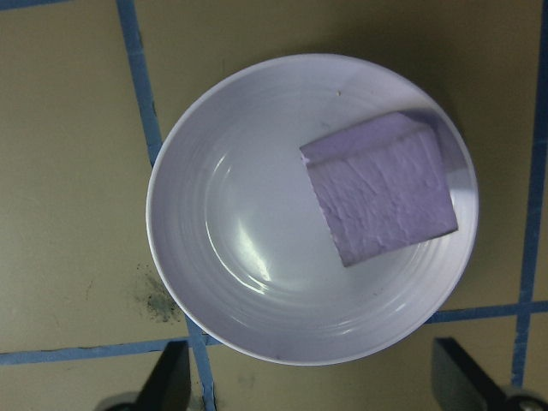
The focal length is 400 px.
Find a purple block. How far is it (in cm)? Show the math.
Position in the image: (378, 175)
Edge pixels: (320, 205), (441, 165)
Apparent size = sqrt((441 - 320)^2 + (205 - 165)^2) = 127 px
Physical size: about 7.2 cm
Distance from the camera = focal length * physical size / apparent size = 400 * 7.2 / 127 = 22.7 cm
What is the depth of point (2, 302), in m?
0.32
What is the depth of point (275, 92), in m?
0.26
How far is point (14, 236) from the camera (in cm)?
30.5
